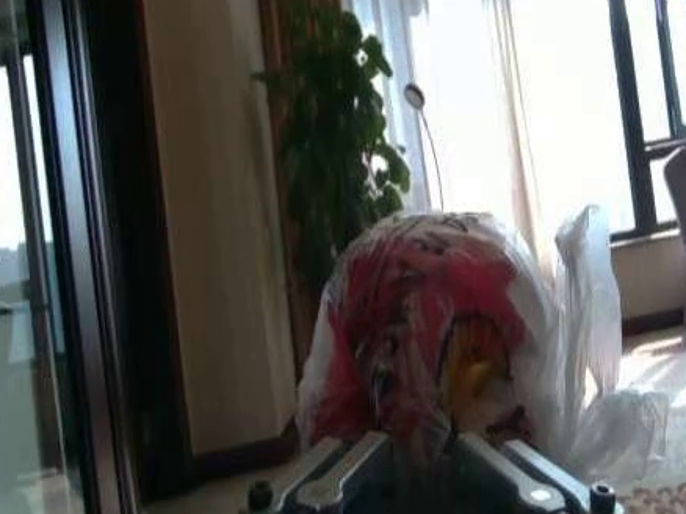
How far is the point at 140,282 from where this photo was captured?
90.48 inches

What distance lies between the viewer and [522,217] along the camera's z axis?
3206mm

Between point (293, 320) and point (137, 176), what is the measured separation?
1.025 m

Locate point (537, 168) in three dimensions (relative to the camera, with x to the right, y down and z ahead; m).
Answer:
(1.295, -0.440, 3.276)

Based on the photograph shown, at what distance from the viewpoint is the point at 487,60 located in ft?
10.865

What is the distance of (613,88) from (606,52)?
0.199m

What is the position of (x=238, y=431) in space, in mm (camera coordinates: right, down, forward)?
(-464, 591, 2340)

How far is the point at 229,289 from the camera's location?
2.363 meters

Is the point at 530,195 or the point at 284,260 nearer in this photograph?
the point at 284,260

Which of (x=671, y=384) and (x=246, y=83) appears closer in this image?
(x=671, y=384)

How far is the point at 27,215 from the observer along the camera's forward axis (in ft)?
2.576

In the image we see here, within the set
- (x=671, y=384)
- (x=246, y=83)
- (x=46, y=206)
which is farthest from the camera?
(x=246, y=83)

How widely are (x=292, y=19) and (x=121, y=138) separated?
1231 mm

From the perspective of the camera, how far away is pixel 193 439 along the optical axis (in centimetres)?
232.8

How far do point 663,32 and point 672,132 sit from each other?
0.544 metres

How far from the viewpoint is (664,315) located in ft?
10.621

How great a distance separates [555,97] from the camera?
3.448 m
